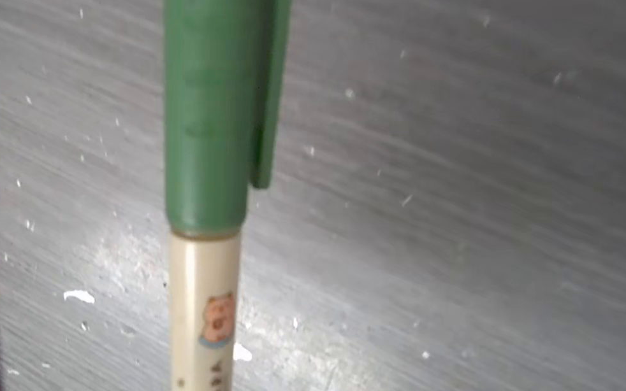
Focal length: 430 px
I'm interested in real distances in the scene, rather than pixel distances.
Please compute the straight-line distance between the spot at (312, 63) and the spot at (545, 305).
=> 4.0 inches
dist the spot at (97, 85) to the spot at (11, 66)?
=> 1.6 inches
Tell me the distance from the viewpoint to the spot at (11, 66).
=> 6.3 inches
